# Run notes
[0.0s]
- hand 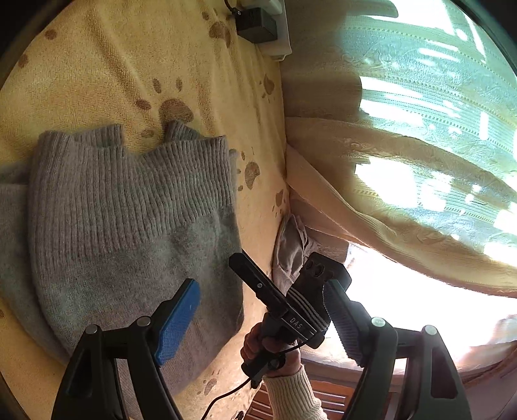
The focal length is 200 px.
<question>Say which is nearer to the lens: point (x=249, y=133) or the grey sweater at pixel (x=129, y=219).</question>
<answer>the grey sweater at pixel (x=129, y=219)</answer>
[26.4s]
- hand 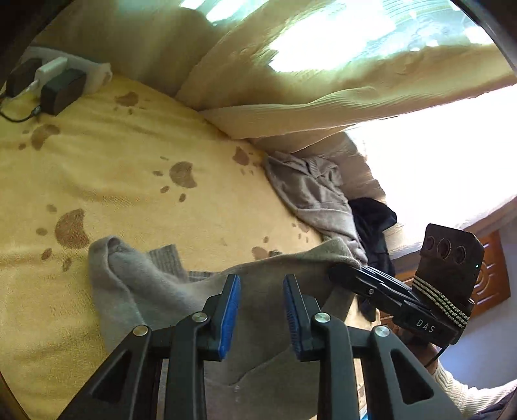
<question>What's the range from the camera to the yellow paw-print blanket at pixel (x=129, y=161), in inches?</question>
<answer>7.4 in</answer>
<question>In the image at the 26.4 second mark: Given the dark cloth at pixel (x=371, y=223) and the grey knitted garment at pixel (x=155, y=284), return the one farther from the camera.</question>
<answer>the dark cloth</answer>
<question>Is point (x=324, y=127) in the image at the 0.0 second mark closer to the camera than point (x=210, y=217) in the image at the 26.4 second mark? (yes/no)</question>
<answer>no</answer>
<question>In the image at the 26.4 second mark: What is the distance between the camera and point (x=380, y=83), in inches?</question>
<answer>8.0 in</answer>
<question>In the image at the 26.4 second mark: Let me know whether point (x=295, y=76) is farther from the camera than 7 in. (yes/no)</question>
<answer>yes</answer>
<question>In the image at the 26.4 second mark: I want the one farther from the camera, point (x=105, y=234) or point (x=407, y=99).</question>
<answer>point (x=407, y=99)</answer>
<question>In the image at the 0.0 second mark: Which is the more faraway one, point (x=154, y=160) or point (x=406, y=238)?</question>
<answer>point (x=406, y=238)</answer>
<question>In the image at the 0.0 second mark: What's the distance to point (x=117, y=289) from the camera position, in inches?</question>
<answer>3.8 in</answer>
